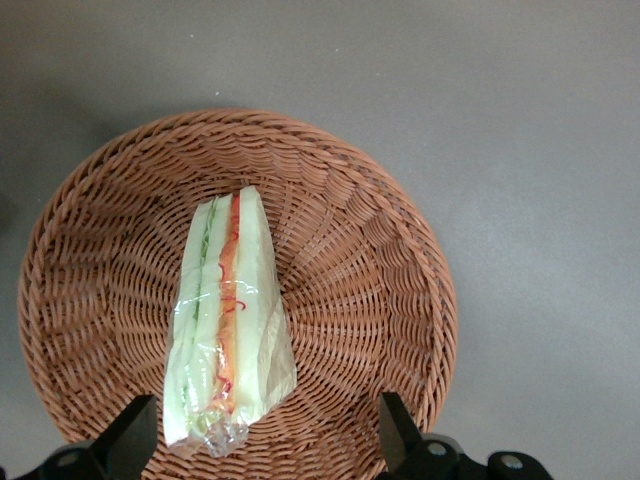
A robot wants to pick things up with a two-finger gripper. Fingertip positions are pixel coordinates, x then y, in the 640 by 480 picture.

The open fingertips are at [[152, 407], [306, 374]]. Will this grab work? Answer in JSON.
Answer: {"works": true}

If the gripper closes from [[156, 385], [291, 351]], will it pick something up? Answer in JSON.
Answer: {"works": true}

